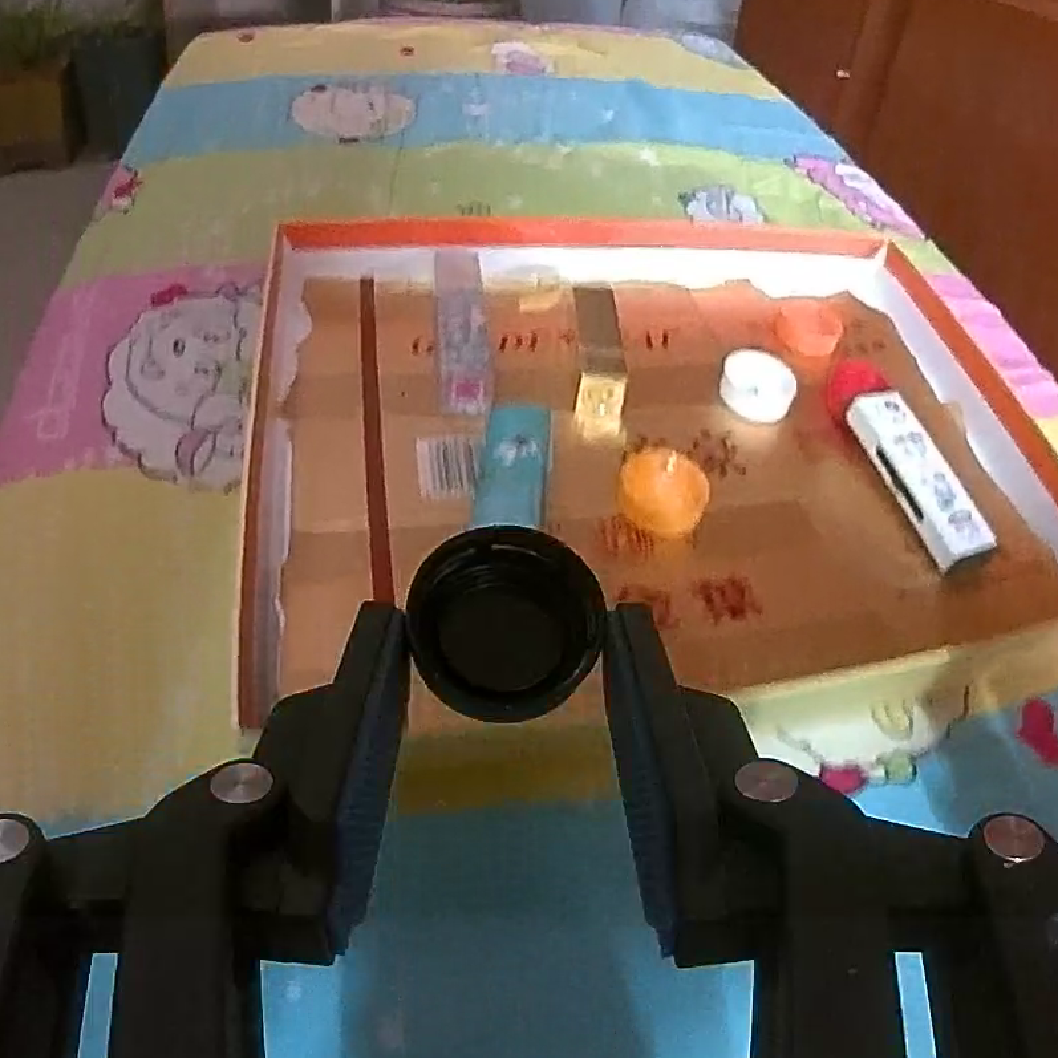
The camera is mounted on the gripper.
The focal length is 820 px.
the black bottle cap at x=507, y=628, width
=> 3.1cm.
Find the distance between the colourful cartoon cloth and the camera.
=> 41.4cm.
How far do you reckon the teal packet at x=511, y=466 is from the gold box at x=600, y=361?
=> 6.2cm.
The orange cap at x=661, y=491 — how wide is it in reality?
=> 3.1cm.
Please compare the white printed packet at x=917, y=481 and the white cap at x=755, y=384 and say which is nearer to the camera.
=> The white printed packet.
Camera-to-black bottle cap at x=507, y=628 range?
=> 12.6cm.
